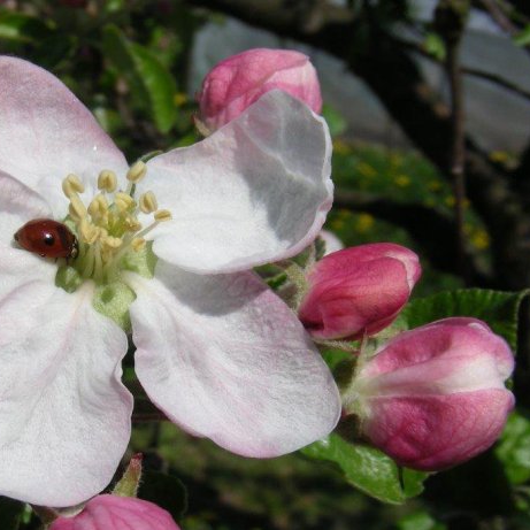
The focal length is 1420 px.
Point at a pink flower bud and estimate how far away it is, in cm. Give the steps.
Location: (435, 393)
Endpoints: (362, 431), (511, 353)
Span in pixels = sqrt((511 - 362)**2 + (431 - 353)**2) = 168 px
Real span ~ 1.5 cm
Distance = focal length * real span / span in pixels = 1420 * 1.5 / 168 = 12.7 cm
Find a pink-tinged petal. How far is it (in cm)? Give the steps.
Location: (41, 400)
Endpoints: (21, 499), (62, 292)
Span in pixels = sqrt((62 - 21)**2 + (499 - 292)**2) = 211 px
Real span ~ 1.7 cm
Distance = focal length * real span / span in pixels = 1420 * 1.7 / 211 = 11.4 cm
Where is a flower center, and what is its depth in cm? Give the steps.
Location: (110, 222)
Endpoints: (91, 278), (139, 161)
Span in pixels = sqrt((139 - 91)**2 + (278 - 161)**2) = 126 px
Real span ~ 1.2 cm
Distance = focal length * real span / span in pixels = 1420 * 1.2 / 126 = 13.5 cm
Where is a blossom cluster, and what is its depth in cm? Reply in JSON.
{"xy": [139, 284], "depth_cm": 13.2}
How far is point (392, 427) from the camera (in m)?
0.126
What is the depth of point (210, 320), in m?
0.126
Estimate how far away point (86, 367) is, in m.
0.122
